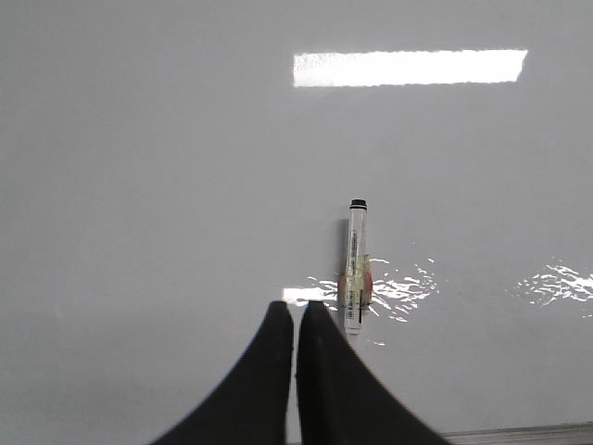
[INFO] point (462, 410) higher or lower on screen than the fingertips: lower
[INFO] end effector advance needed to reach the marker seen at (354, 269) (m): 0.253
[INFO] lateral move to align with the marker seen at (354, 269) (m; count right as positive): +0.054
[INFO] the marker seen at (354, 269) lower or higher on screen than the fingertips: higher
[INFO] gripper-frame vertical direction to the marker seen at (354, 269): down
